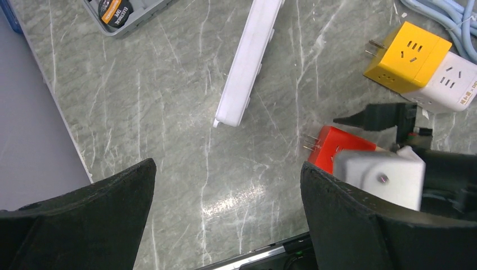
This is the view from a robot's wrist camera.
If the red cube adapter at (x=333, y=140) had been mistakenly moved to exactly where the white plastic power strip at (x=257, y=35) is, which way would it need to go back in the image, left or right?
right
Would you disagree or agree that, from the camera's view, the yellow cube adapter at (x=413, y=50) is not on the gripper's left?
agree
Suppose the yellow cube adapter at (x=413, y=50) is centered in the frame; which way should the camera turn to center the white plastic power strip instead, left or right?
left
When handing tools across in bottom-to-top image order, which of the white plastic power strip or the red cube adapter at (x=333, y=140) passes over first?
the red cube adapter
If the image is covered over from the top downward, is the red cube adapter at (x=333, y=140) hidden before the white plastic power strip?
no
